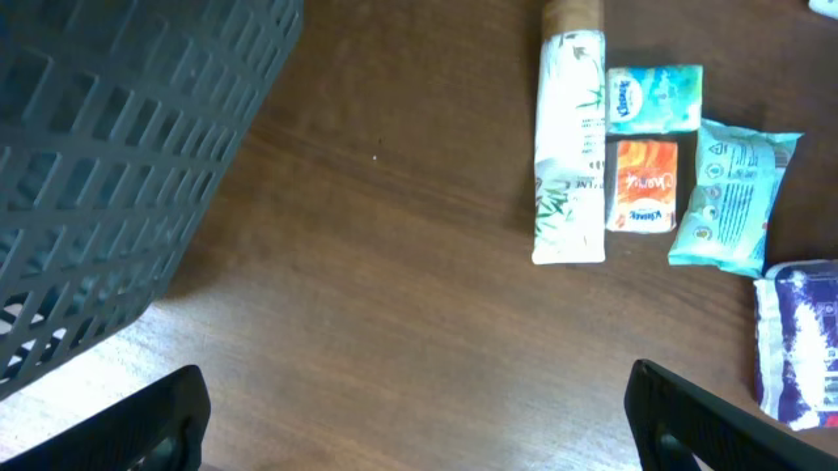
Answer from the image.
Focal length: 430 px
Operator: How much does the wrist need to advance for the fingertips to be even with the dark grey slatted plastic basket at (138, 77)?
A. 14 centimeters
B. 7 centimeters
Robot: A.
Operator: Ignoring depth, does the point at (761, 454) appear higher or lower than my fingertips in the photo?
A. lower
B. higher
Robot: A.
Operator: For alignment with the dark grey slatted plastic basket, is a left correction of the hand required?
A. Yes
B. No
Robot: A.
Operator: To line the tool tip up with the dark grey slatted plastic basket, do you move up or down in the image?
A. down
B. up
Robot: B.
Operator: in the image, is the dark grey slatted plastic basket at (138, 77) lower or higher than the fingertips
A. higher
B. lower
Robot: A.
